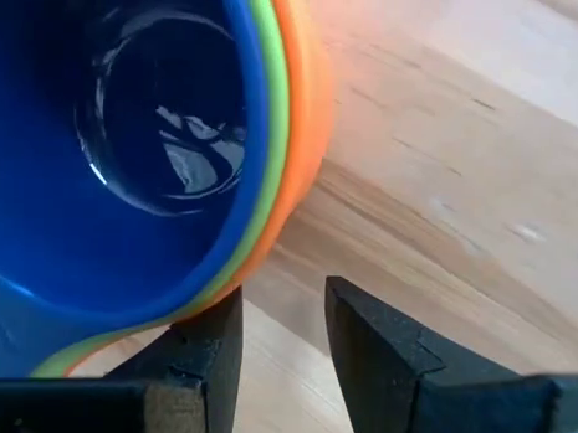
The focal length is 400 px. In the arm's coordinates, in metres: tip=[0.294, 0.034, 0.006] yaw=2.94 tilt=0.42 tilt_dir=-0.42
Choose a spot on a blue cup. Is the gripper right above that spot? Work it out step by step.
Blue cup: pixel (81, 106)
Spot straight below the gripper: (306, 271)
Offset right in the picture ≈ -0.065 m
Offset up in the picture ≈ 0.050 m
Picture right, in the arm's axes = (cos(yaw), sin(yaw)) = (cos(2.94), sin(2.94)) = (-0.980, 0.200)
Picture up, in the arm's axes = (-sin(yaw), cos(yaw)) = (-0.200, -0.980)
Move = offset right × picture right + offset up × picture up = -0.065 × (-0.980, 0.200) + 0.050 × (-0.200, -0.980) = (0.054, -0.062) m
Target = tip + move = (0.294, 0.034) + (0.054, -0.062) = (0.348, -0.028) m
Distance to move = √(0.054² + (-0.062)²) = 0.082 m
Lined up (within 0.02 m)? 0.082 ≥ 0.02, so no
